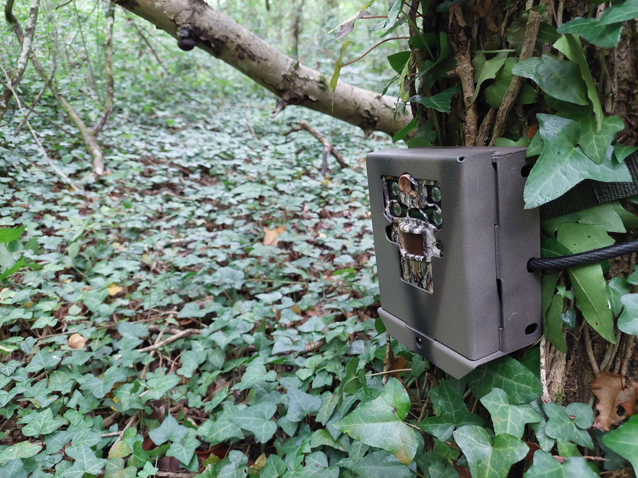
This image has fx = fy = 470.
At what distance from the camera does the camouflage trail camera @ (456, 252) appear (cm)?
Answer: Its depth is about 30.5 centimetres.
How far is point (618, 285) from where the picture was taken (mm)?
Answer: It's about 311 millimetres away.
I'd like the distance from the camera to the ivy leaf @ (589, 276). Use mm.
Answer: 312 millimetres, roughly.
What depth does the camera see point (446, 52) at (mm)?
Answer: About 362 millimetres from the camera.
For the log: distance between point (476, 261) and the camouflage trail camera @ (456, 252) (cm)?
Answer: Looks like 1.4 centimetres.
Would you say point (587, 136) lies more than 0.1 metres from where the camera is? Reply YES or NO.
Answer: YES
